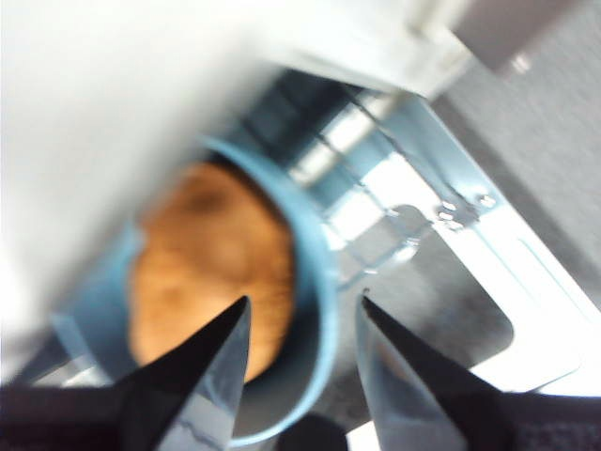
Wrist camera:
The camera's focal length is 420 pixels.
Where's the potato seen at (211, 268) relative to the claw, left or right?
left

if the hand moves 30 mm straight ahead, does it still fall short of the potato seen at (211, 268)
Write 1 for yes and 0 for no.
0

